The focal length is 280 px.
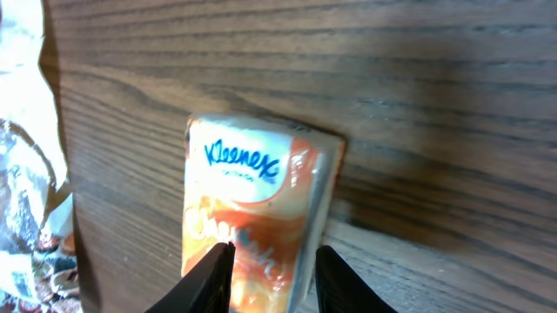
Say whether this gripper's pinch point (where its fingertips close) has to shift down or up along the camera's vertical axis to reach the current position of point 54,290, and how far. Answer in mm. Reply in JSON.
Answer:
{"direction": "down", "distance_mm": 56}

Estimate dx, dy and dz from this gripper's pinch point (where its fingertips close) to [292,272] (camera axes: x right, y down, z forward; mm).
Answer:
(6, 6, 4)

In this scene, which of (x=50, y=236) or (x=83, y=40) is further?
(x=50, y=236)

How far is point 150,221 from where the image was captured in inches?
6.34

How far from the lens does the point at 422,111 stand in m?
0.089

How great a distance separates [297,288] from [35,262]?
7.35 inches

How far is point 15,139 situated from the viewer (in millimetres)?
175

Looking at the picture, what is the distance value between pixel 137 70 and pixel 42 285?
0.163m

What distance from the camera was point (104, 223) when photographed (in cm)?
18.2

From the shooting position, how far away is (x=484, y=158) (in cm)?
8.5

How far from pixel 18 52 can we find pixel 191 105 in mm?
119

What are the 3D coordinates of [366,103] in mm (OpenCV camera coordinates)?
(31, -18, 96)

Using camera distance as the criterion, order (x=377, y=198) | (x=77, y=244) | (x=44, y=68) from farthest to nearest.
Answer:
(x=77, y=244) → (x=44, y=68) → (x=377, y=198)

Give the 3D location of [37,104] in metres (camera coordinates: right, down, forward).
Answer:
(-0.144, -0.031, 0.168)

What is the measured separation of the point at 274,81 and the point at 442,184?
69 mm

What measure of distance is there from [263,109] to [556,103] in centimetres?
8.9

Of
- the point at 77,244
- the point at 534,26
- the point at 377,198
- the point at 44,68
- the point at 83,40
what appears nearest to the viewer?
the point at 534,26

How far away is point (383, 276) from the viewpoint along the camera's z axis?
0.107m

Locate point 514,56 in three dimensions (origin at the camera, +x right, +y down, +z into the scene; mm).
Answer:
(66, -27, 77)

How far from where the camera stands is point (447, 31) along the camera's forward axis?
0.269 ft

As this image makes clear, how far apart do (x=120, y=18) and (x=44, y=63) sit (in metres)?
0.076

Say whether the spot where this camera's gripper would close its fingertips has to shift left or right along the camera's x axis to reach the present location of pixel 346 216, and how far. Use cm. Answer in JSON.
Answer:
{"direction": "right", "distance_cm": 2.7}

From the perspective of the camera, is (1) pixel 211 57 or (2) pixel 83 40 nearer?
(1) pixel 211 57

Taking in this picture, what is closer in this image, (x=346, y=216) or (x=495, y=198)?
(x=495, y=198)

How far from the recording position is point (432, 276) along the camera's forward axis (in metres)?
0.099

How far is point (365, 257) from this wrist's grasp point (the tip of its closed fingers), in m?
0.038

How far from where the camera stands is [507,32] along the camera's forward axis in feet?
0.250
